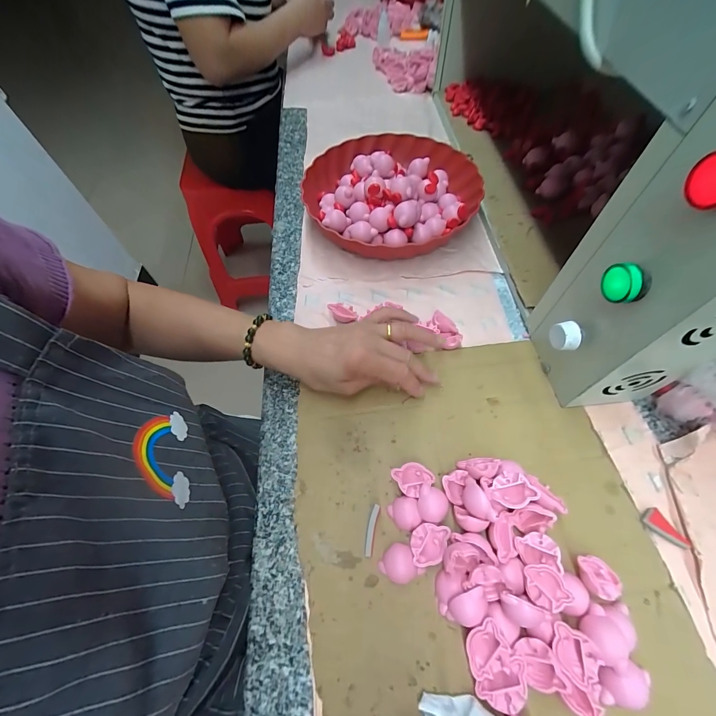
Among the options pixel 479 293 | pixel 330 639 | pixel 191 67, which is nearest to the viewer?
pixel 330 639

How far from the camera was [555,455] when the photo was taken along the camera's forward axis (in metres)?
0.317

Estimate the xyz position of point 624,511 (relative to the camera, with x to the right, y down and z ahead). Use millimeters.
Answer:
(232, 133, 290)

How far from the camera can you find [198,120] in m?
0.796

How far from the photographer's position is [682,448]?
1.020 ft

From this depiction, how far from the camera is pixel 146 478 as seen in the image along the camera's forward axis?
0.672ft

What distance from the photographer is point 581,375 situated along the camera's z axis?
1.010 ft

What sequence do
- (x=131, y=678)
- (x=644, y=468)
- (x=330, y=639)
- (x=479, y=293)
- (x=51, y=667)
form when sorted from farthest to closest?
(x=479, y=293) > (x=644, y=468) > (x=330, y=639) > (x=131, y=678) > (x=51, y=667)

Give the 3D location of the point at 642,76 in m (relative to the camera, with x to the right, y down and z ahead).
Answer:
(0.277, -0.274, 0.325)

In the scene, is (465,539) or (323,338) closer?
(465,539)

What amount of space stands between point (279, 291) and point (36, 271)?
9.45 inches

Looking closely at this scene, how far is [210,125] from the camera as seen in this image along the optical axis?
786 millimetres

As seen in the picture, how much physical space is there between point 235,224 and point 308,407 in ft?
4.609

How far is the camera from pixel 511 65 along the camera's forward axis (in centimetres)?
63.9

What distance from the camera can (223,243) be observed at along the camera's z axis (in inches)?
61.65

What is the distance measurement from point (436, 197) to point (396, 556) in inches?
18.02

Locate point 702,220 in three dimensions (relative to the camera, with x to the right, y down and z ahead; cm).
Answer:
(19.9, -7.9, 19.3)

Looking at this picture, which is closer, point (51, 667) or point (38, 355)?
point (51, 667)

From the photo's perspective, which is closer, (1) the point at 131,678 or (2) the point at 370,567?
(1) the point at 131,678

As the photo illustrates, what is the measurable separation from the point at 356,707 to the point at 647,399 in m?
0.377

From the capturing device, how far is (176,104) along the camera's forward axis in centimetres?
80.6

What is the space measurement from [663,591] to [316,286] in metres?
0.442

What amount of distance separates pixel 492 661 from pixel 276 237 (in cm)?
51.3
